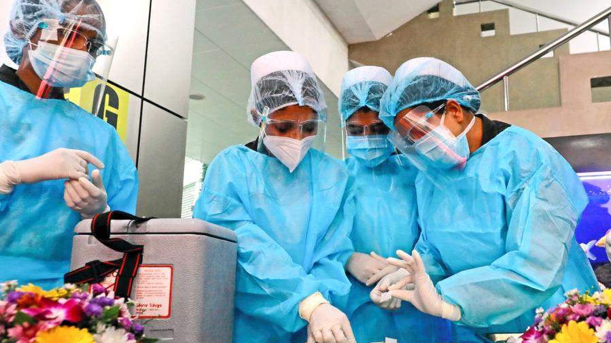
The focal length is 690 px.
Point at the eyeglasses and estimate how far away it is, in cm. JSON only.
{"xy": [81, 42], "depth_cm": 137.3}
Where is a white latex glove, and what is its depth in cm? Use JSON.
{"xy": [41, 169], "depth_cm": 122.1}
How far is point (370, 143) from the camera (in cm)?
162.7
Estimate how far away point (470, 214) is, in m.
1.391
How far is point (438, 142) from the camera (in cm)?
141.4
